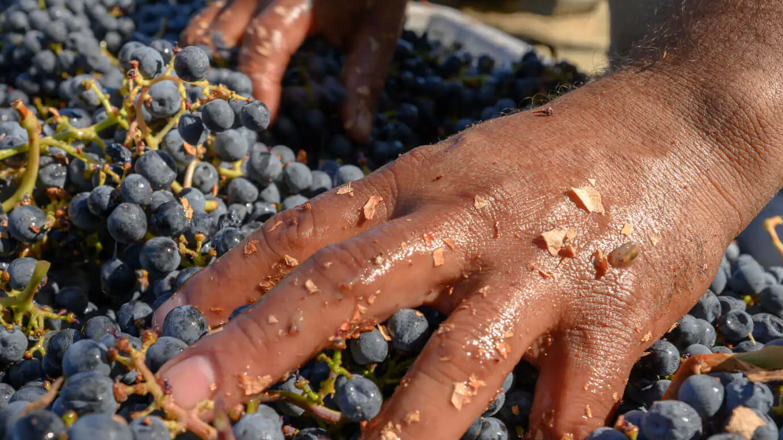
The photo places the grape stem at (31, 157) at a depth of 22.9cm.
